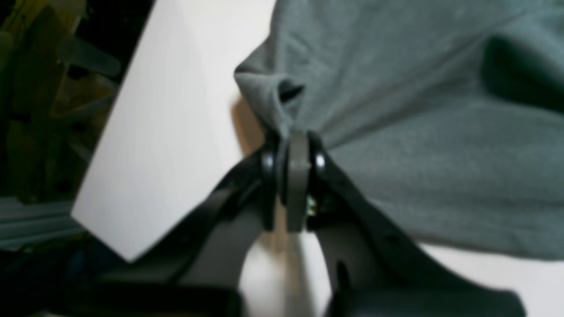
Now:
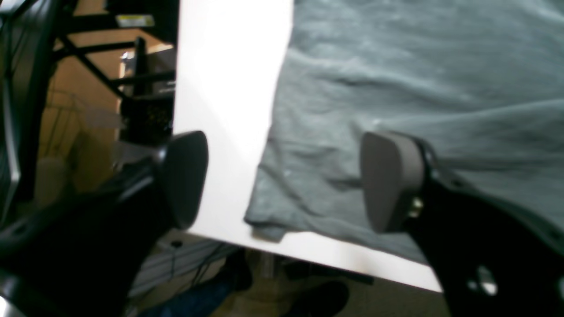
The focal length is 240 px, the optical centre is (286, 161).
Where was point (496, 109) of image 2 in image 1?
out of view
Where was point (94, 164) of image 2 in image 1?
[43, 44]
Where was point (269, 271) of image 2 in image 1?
hidden
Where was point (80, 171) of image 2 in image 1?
[24, 46]
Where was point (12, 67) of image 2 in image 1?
out of view
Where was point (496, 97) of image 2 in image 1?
out of view
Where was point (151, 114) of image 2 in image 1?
[127, 16]
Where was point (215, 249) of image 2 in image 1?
hidden
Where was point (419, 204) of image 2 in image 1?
on the gripper
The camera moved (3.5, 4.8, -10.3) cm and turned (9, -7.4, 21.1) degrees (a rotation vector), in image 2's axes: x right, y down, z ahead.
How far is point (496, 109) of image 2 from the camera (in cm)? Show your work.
In image 1: out of view, so can't triangulate
Depth ≈ 15.8 cm
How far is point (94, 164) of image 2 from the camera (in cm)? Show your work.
In image 1: (43, 44)
Lens distortion: too large to triangulate
Depth ≈ 172.5 cm
